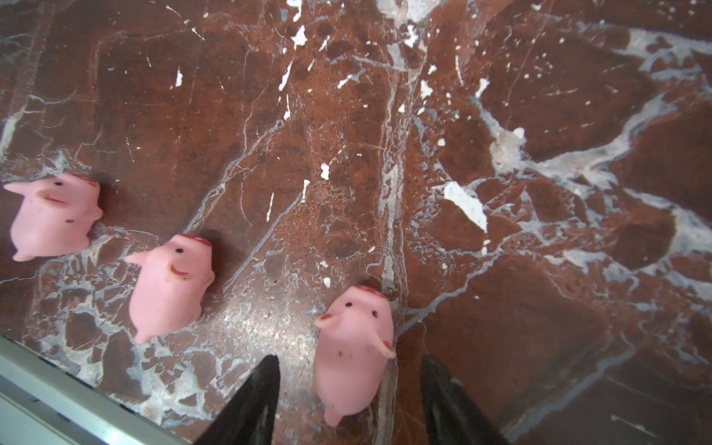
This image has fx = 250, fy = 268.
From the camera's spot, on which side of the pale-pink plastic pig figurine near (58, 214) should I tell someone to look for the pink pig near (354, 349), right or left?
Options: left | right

right

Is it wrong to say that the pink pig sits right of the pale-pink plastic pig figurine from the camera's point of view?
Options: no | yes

no

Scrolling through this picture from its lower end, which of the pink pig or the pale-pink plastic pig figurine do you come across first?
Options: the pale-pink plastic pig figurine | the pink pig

the pink pig

